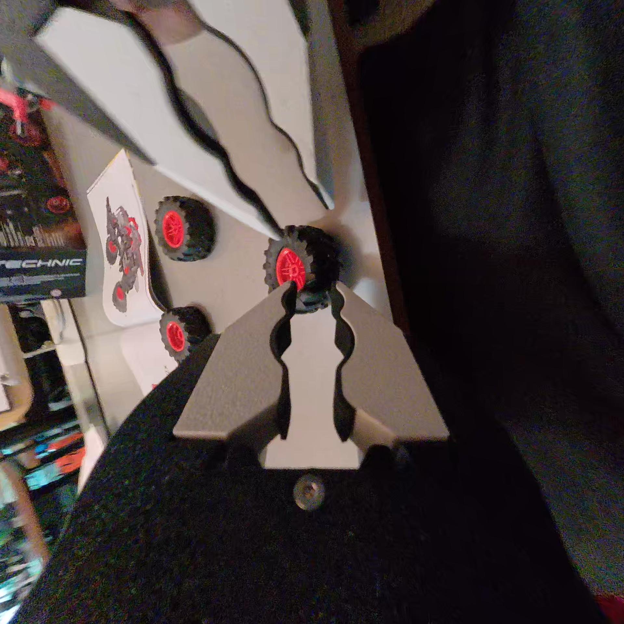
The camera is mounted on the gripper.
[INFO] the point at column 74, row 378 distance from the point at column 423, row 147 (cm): 74
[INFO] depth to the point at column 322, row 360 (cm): 20
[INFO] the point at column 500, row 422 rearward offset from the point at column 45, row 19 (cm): 11
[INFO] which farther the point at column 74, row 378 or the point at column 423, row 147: point at column 74, row 378
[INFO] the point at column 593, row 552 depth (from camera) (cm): 19
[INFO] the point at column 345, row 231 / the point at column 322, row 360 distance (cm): 9
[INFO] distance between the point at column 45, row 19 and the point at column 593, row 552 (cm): 39
